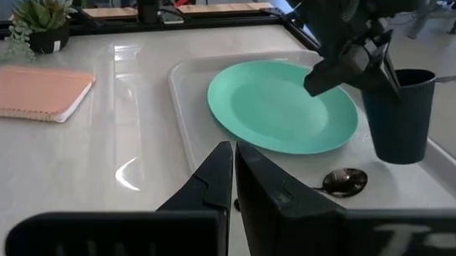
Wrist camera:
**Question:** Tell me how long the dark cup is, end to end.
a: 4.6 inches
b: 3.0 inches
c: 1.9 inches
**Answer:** a

